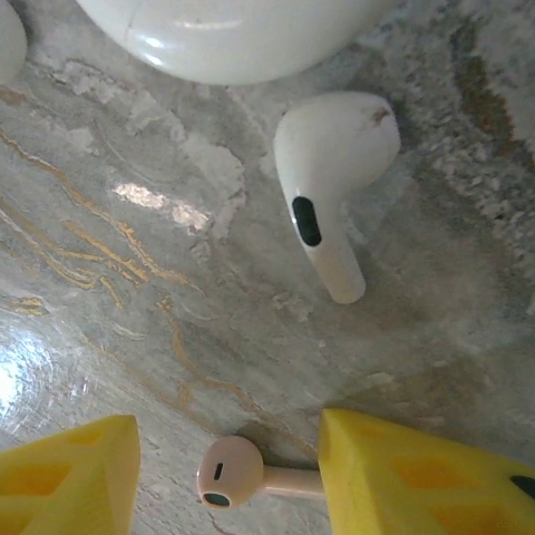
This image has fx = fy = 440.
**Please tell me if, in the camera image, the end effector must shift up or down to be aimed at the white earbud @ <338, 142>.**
Up.

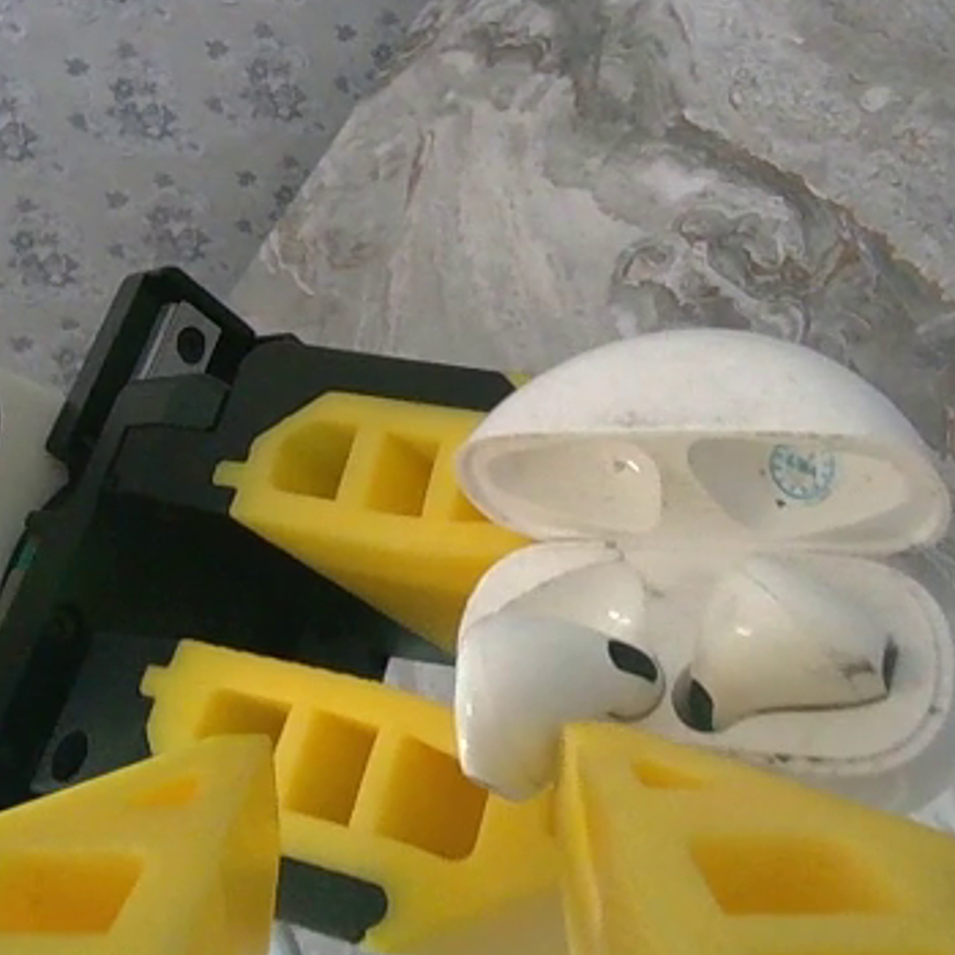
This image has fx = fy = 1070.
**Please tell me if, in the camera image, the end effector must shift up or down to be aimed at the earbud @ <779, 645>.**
Up.

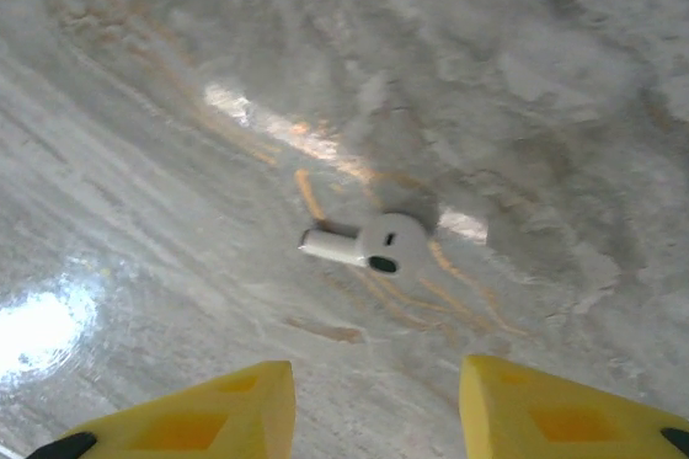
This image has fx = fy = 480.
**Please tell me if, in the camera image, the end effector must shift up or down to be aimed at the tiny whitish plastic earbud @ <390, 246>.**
Up.

